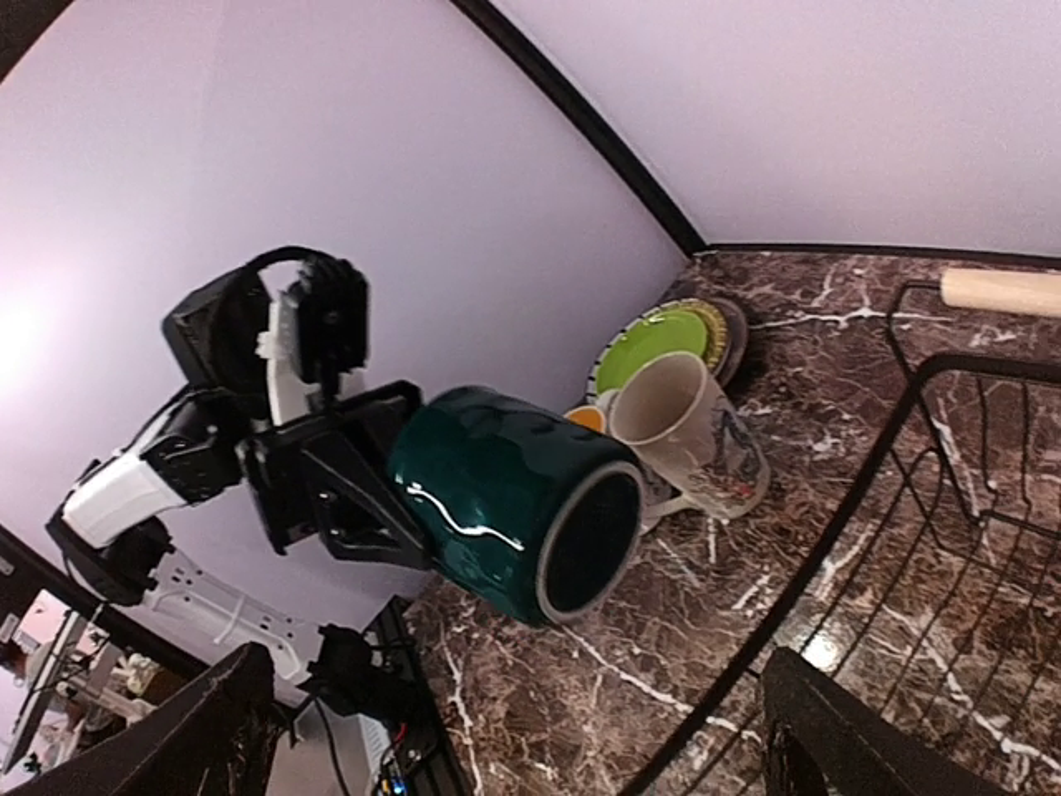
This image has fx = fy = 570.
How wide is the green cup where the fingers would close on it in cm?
10.7 cm
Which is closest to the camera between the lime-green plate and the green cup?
the green cup
